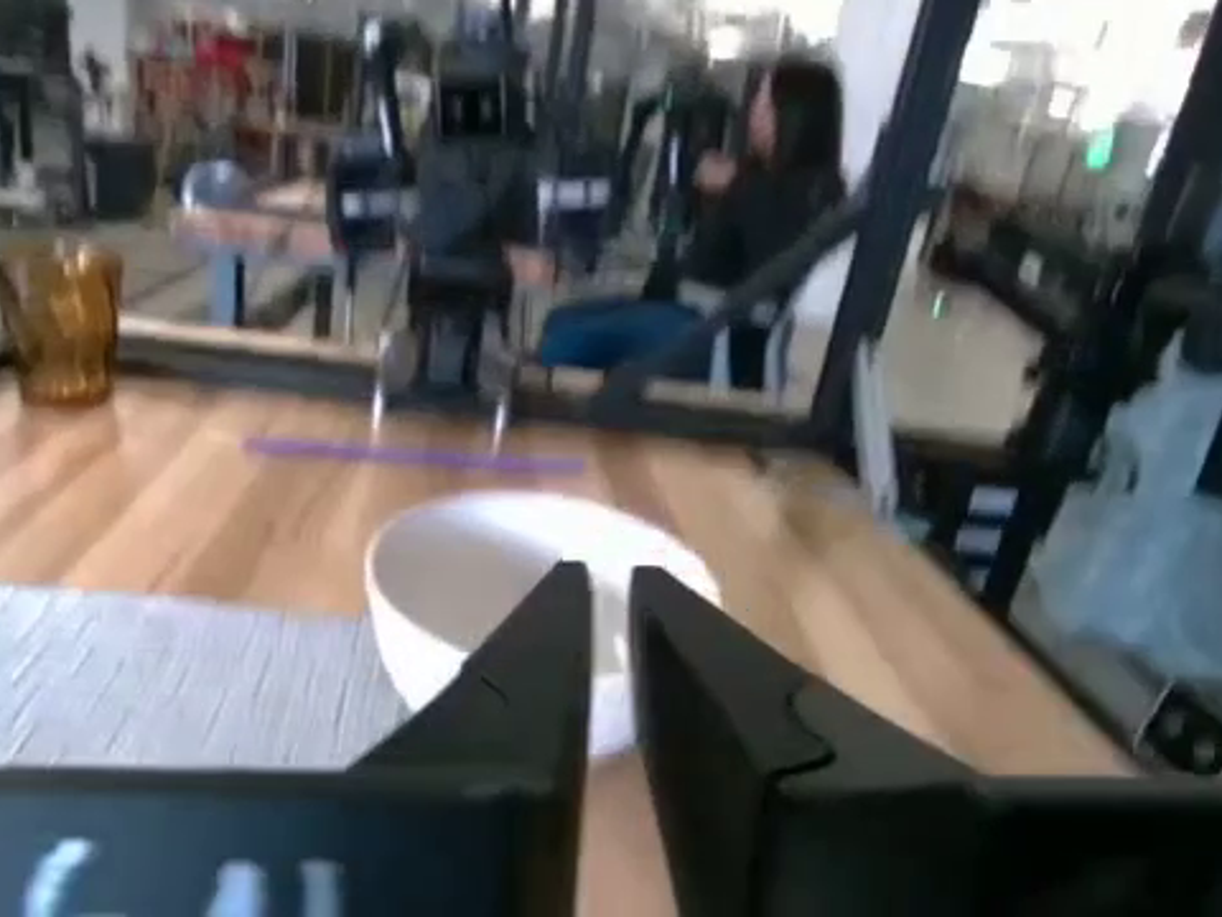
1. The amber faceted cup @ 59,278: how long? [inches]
It comes to about 5.0 in.
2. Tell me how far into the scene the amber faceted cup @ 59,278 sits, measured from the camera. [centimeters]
61.8 cm or so.
